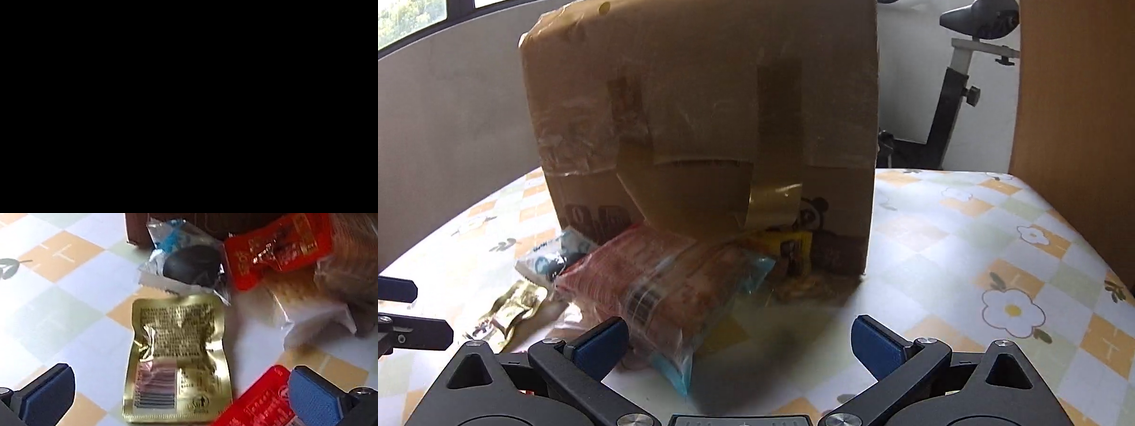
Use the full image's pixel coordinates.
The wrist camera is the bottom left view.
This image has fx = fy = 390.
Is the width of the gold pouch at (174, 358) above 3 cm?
Yes
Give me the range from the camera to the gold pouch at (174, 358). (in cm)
The depth is 21.8 cm.
